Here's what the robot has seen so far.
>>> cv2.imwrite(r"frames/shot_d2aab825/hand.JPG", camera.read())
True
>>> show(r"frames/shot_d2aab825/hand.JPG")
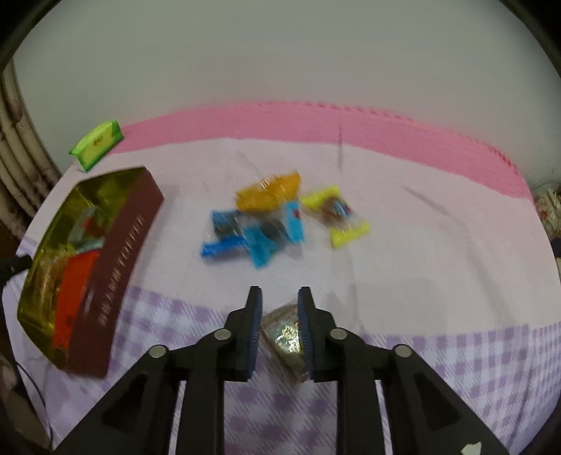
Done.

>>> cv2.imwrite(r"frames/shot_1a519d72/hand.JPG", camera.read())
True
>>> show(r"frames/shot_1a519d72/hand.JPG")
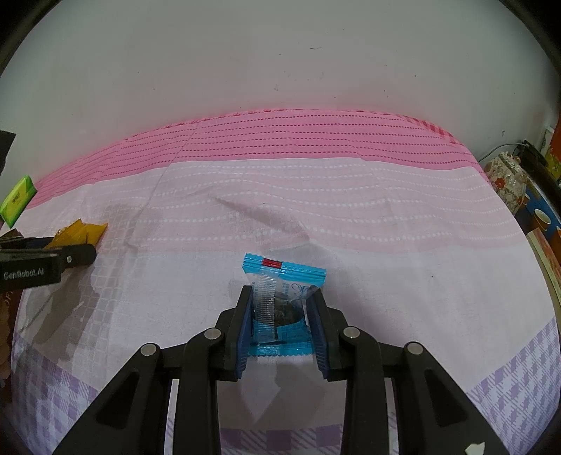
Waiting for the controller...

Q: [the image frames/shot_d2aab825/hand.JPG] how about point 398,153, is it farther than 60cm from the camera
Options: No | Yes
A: No
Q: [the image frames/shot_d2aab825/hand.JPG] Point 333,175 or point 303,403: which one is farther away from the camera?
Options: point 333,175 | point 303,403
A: point 333,175
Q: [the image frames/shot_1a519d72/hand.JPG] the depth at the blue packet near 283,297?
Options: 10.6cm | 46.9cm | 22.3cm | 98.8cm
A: 10.6cm
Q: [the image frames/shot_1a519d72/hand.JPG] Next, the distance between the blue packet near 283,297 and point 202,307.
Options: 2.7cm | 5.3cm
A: 5.3cm
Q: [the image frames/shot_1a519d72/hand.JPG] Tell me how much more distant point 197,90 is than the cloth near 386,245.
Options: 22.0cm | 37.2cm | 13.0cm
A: 13.0cm
